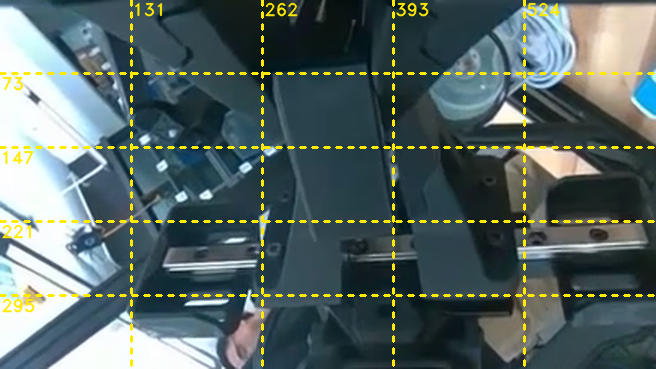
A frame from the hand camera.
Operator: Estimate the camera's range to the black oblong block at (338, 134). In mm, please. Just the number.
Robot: 86
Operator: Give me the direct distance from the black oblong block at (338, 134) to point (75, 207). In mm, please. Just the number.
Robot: 5099
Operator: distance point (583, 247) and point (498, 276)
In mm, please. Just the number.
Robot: 36
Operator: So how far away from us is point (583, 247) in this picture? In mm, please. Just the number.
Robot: 168
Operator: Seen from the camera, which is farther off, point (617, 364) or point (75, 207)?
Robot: point (75, 207)
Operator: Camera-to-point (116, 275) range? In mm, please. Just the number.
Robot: 627
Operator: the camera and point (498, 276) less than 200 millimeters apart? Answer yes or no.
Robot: yes
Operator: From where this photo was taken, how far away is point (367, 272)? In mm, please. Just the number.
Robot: 185
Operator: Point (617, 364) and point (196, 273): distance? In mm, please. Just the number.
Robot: 2822
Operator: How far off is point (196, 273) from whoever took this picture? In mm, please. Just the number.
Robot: 200
